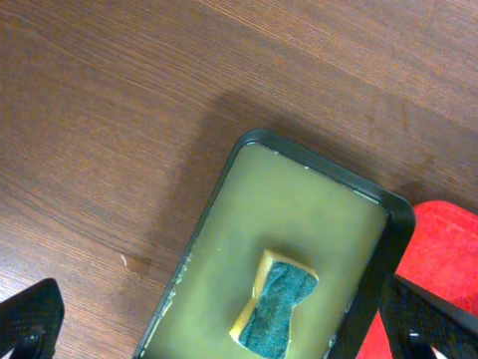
So how far away from us is the sponge in this picture? Don't use digits.
Twelve inches

Tell me if the sponge is further right than the fingers. Yes or no?
Yes

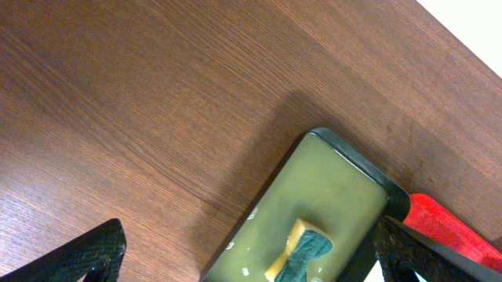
So how far away from us is the sponge in this picture? Don't use digits.
Thirteen inches

Tell me if the sponge is further right than the fingers. Yes or no?
Yes

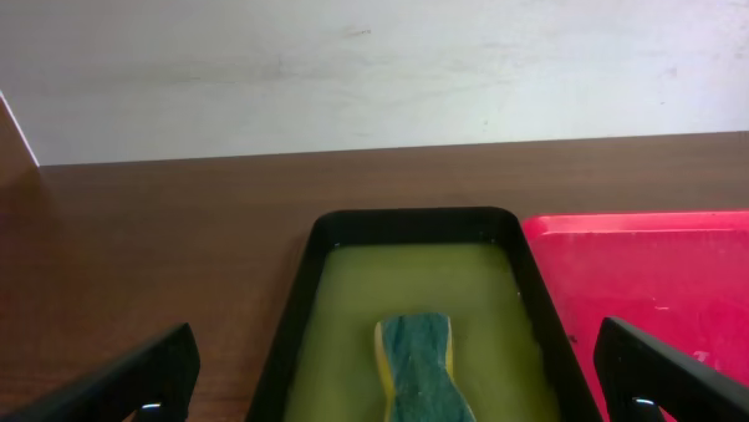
So how far away from us is the sponge in this picture? Don't use digits.
Eleven inches

Tell me if the red tray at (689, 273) is further right than the fingers. Yes or no?
Yes

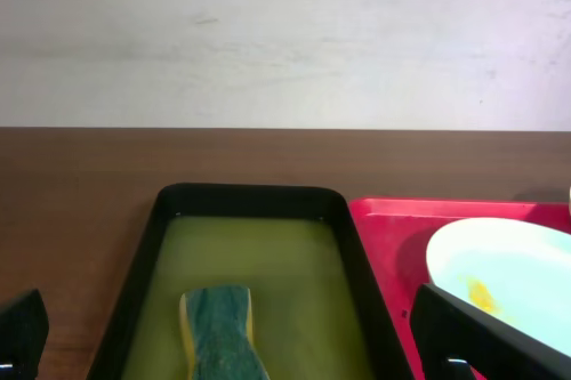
So how far away from us is the red tray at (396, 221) in this picture? Don't use digits.
Sixteen inches

Tell me if the red tray is further right than the fingers. Yes or no?
Yes

